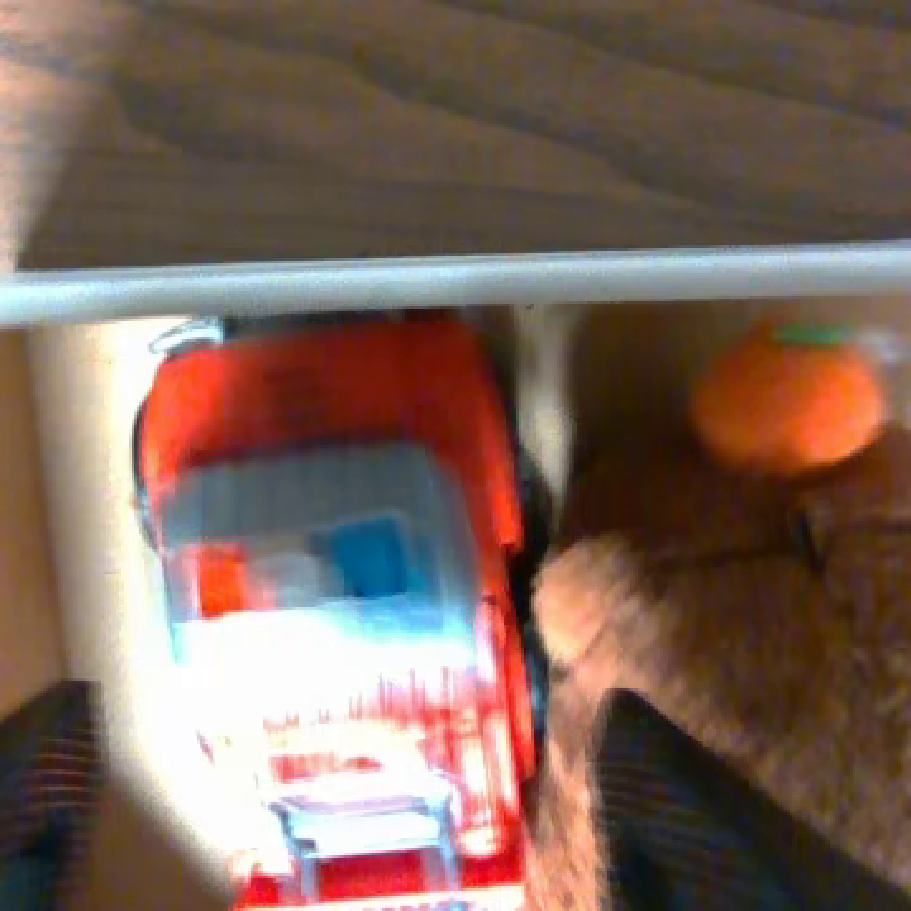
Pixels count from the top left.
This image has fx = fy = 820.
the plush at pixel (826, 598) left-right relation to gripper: right
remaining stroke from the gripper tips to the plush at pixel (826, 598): 0.8 in
